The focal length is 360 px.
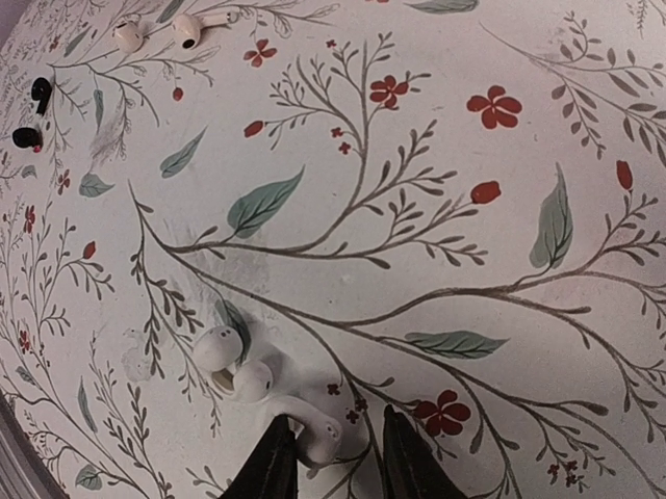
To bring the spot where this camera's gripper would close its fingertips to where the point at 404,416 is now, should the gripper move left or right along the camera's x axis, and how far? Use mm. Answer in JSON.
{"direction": "right", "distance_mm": 18}

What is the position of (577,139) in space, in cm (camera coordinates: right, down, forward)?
(7.7, -3.4, 9.1)

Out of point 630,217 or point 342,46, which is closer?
point 630,217

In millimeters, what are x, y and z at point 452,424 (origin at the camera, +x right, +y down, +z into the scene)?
(34, 52, 91)

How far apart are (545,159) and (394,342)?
72 mm

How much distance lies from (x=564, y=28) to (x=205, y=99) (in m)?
0.145

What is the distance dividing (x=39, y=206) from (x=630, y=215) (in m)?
0.284

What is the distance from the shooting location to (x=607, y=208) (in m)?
0.086

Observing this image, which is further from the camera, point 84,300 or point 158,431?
point 84,300

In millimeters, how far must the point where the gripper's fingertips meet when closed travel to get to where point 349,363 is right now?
20

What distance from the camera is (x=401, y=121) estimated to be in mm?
108

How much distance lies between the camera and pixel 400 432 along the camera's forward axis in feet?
0.257

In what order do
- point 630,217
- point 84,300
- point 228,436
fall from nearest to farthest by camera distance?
point 630,217 < point 228,436 < point 84,300

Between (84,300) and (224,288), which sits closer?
(224,288)

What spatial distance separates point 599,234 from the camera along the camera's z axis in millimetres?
86

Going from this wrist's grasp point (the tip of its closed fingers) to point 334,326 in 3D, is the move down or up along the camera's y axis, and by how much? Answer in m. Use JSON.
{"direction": "up", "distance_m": 0.028}

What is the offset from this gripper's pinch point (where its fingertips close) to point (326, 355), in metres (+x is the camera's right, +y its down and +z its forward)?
(-0.004, -0.020, 0.011)

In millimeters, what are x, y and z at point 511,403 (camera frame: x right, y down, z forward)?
(51, 45, 87)

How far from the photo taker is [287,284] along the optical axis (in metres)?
0.111

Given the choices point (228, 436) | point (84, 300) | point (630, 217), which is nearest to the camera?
point (630, 217)

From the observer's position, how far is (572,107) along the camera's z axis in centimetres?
9.2

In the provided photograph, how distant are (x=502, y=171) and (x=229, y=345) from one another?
9.8cm

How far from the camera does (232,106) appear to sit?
0.418 ft

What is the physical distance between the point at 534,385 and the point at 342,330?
0.197 feet

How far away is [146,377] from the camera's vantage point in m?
0.123

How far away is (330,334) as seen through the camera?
105 millimetres

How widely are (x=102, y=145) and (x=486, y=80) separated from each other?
0.576ft
